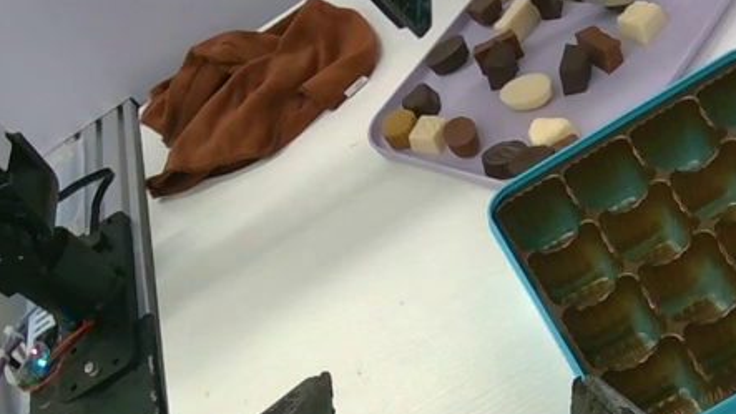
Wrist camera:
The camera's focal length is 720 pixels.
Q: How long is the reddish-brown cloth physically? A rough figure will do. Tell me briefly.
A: Looks like 22 cm.
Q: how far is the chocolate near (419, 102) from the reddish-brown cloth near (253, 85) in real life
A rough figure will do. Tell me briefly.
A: Approximately 19 cm.
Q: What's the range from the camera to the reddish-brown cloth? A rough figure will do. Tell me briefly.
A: 65 cm from the camera.
